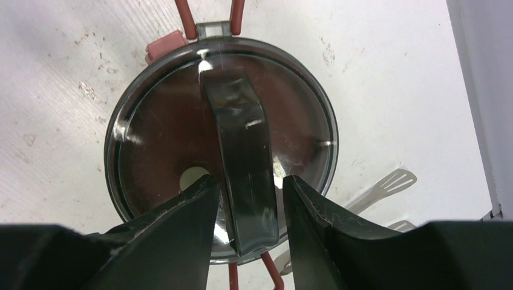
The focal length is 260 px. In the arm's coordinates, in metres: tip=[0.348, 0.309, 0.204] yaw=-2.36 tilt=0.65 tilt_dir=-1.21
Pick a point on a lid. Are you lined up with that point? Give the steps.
Lid: pixel (163, 149)
Going straight down, the gripper lands at: (249, 176)
Error right in the picture ≈ -0.045 m
Error up in the picture ≈ 0.015 m
Picture right, in the arm's axes = (cos(yaw), sin(yaw)) = (cos(-2.36), sin(-2.36)) = (-0.710, -0.704)
Picture up, in the arm's axes = (-sin(yaw), cos(yaw)) = (0.704, -0.710)
Move = error right * picture right + error up * picture up = -0.045 * (-0.710, -0.704) + 0.015 * (0.704, -0.710) = (0.043, 0.021) m
Goal = tip + move = (0.348, 0.309) + (0.043, 0.021) = (0.391, 0.330) m
Distance to move = sqrt(0.043^2 + 0.021^2) = 0.048 m
Lined up (within 0.02 m)? 0.048 >= 0.02, so no
